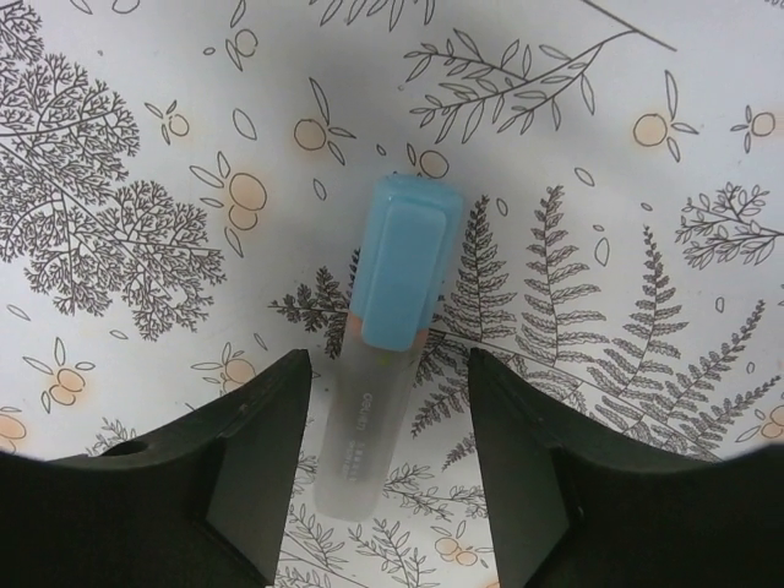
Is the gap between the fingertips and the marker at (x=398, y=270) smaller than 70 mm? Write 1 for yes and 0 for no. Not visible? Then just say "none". 1
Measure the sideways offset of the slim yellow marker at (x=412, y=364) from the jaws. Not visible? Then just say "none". none
